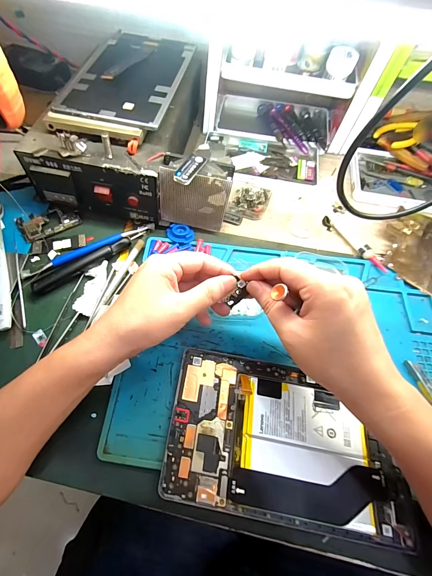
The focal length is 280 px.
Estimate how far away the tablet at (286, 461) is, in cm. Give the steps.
Edges: (165, 446), (410, 496)
Physical size ≈ 22.8 cm
Apparent size = sqrt((410 - 165)^2 + (496 - 446)^2) = 250 px
Depth = focal length * physical size / apparent size = 280 * 22.8 / 250 = 25.5 cm
